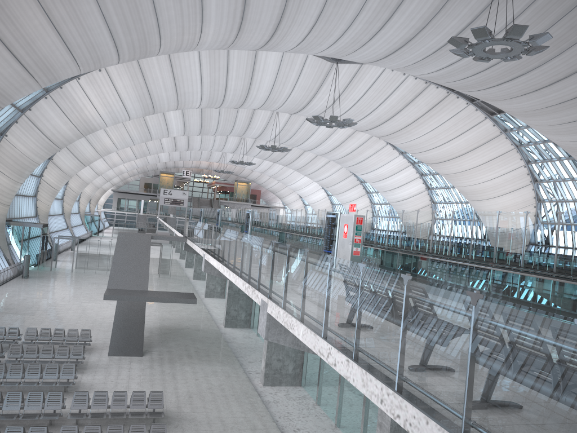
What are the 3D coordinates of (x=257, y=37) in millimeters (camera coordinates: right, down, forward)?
(-1697, -9711, 27123)

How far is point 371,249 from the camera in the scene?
15968 mm

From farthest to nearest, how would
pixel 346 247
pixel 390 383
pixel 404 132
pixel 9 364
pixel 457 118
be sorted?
pixel 404 132 → pixel 457 118 → pixel 9 364 → pixel 346 247 → pixel 390 383

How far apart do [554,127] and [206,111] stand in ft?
118

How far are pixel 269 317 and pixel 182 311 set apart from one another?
24176mm

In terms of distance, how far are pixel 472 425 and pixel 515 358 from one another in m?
0.66

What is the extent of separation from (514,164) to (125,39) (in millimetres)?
37565

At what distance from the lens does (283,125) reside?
60748 millimetres

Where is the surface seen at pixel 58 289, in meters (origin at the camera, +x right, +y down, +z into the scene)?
(-16.41, 5.22, 35.72)

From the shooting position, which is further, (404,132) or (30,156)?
(404,132)

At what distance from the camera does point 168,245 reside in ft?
163

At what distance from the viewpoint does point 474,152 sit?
47.5 meters

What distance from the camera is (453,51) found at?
70.4 ft

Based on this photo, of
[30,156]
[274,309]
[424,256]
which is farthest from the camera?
[30,156]

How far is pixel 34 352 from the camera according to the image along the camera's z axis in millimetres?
19071

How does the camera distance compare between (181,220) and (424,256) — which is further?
(181,220)

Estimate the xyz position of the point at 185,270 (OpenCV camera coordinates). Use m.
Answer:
(-11.49, 5.98, 55.54)

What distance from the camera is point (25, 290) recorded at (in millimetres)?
34070

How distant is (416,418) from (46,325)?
25.4 m

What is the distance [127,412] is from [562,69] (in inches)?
1118

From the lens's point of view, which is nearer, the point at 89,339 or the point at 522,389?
the point at 522,389

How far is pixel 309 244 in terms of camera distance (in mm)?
21916

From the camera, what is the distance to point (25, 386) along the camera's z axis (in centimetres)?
1693
